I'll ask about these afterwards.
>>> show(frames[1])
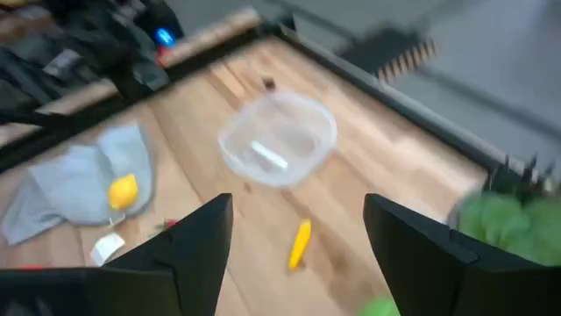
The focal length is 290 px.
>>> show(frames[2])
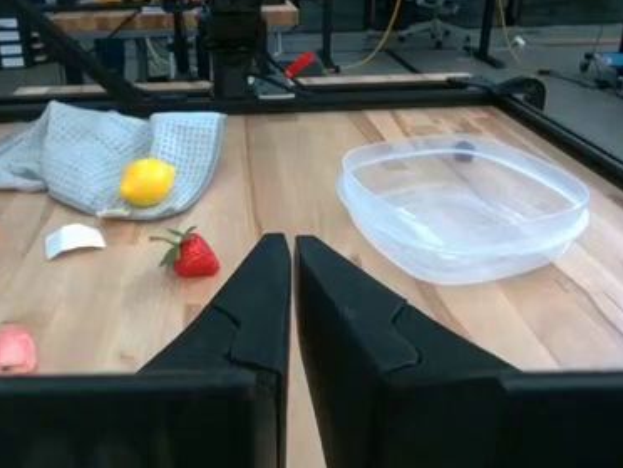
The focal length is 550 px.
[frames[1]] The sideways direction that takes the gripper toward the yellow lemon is left.
